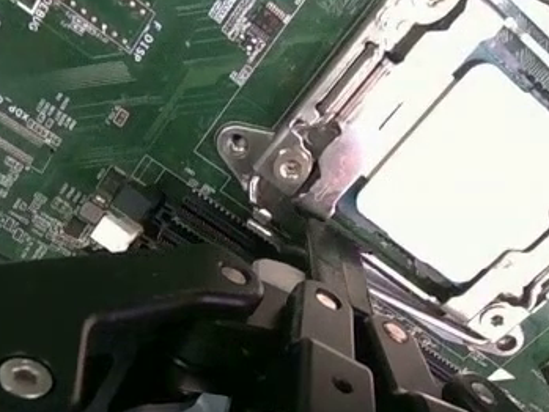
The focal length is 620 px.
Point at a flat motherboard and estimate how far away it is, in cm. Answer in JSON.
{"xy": [136, 74], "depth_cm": 14.2}
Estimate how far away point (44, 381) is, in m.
0.073
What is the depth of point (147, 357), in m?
0.102
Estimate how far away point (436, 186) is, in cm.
14.6
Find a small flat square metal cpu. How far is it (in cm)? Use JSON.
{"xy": [482, 170], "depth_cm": 14.4}
